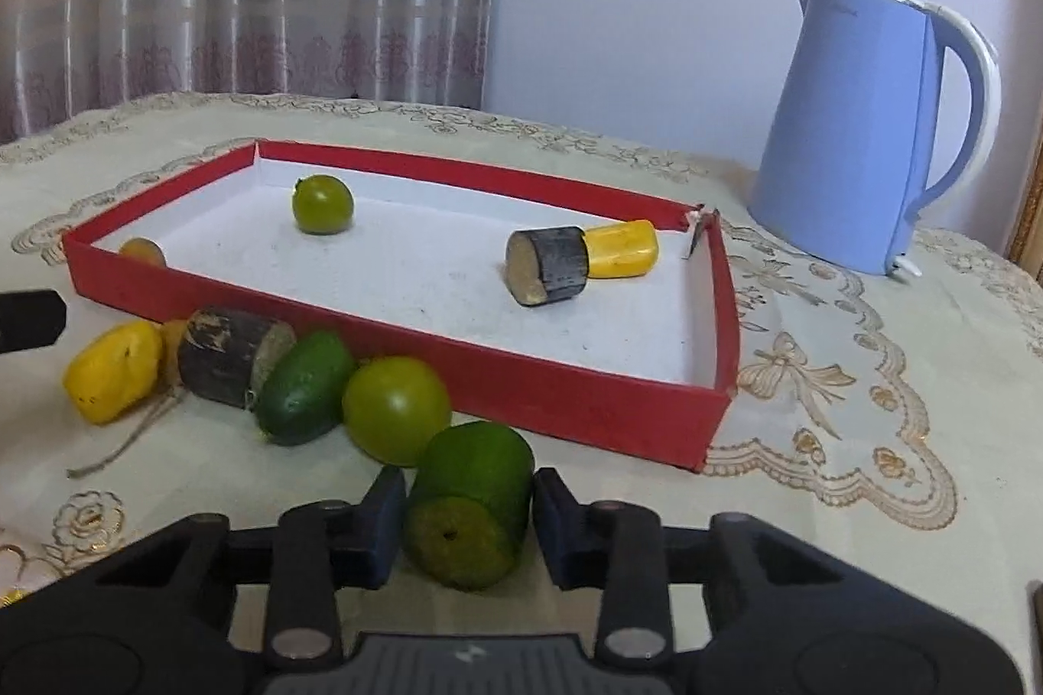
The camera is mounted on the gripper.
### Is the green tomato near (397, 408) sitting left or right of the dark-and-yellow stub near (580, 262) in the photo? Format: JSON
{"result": "left"}

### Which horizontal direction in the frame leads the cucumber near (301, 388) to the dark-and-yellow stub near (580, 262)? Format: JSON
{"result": "right"}

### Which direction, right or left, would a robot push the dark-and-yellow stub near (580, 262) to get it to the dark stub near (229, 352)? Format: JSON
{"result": "left"}

